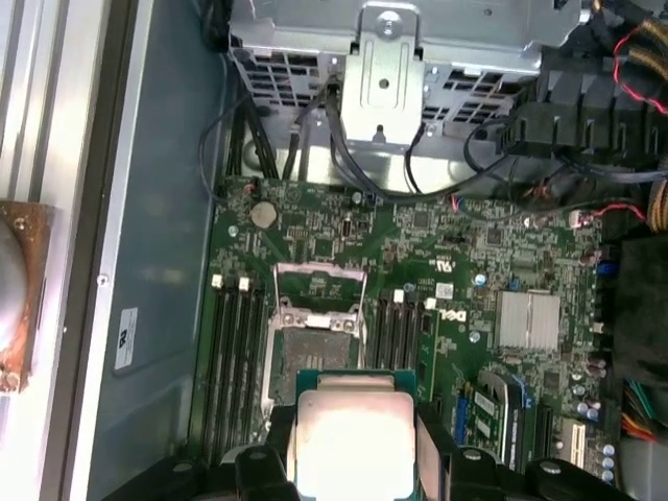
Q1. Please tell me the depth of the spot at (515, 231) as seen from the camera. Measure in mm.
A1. 323 millimeters

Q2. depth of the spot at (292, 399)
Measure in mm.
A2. 311 millimeters

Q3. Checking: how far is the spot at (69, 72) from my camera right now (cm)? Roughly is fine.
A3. 36 centimeters

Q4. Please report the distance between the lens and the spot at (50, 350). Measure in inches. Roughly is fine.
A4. 13 inches

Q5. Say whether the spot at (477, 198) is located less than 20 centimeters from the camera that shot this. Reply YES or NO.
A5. NO

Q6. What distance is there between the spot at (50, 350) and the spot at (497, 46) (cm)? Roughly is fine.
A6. 40 centimeters

